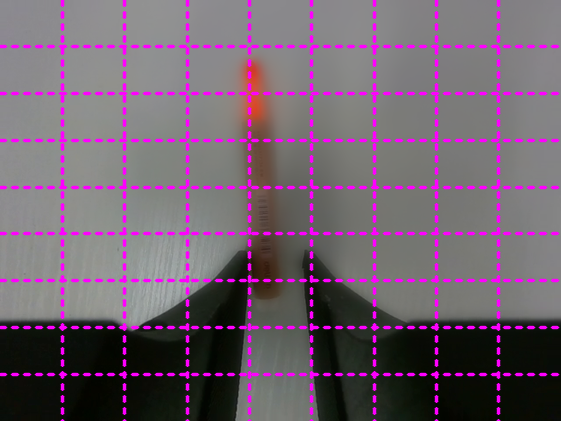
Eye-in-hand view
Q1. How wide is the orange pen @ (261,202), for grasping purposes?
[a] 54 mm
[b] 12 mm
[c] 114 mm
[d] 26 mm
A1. b

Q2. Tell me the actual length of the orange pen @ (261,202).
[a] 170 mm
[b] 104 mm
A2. b

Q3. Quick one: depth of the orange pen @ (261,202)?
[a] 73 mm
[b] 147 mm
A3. b

